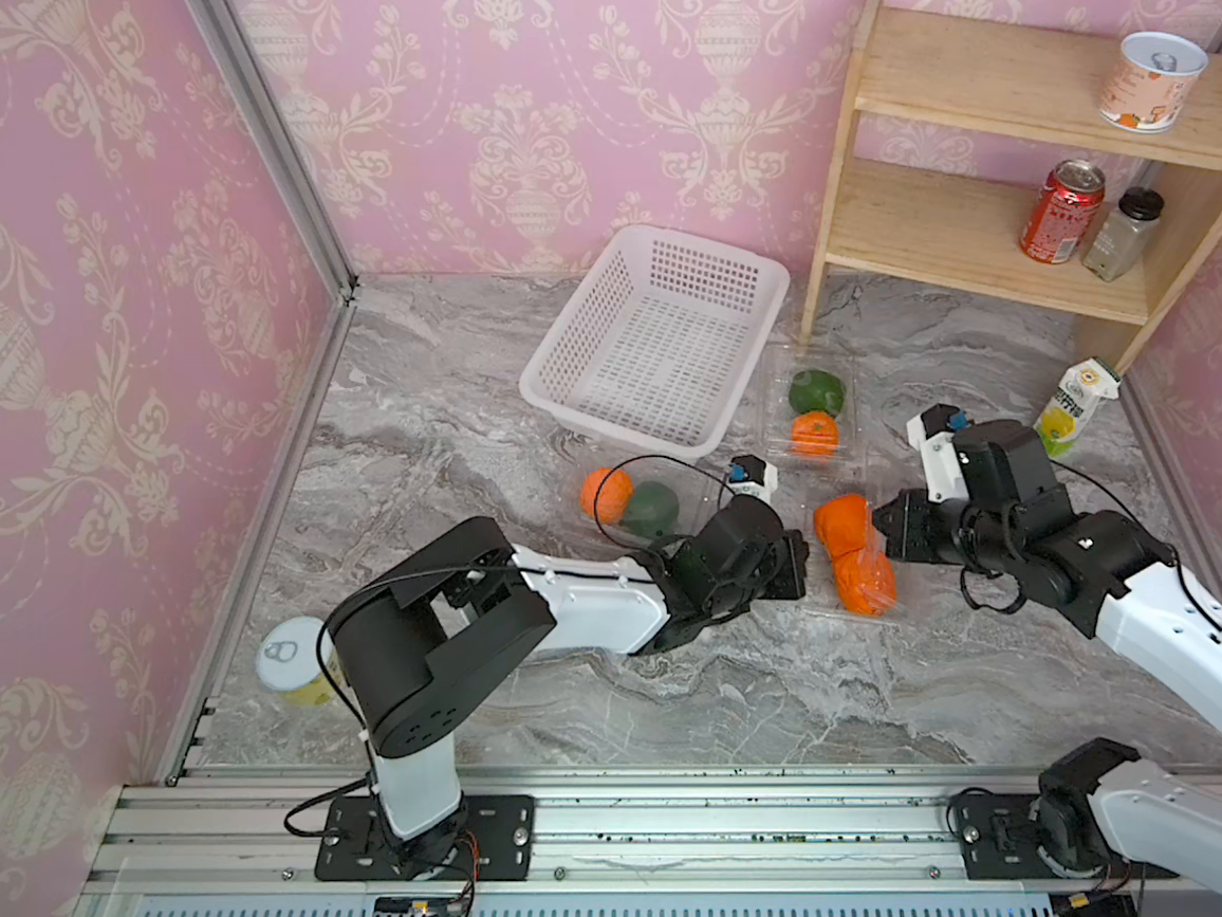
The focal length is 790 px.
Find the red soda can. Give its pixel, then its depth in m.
(1060, 213), 0.883 m
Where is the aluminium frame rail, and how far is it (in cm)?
(622, 866), 74.2 cm
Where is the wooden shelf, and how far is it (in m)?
(888, 226), 0.997 m
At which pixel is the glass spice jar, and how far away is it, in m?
(1119, 244), 0.891 m
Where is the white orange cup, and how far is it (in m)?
(1152, 76), 0.718 m
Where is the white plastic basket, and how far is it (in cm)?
(663, 337), 114.2 cm
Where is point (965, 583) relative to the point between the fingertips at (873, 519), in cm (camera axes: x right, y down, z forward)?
5.5, 3.4, -11.0
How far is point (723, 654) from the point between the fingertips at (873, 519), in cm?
22.6
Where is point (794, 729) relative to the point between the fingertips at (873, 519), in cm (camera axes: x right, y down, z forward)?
-8.2, 21.9, 0.4
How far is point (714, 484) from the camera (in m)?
0.80
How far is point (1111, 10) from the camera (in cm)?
92.8
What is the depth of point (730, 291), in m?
1.15
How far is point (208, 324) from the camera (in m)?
0.93
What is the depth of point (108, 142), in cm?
76.3
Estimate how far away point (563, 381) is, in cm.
105.6
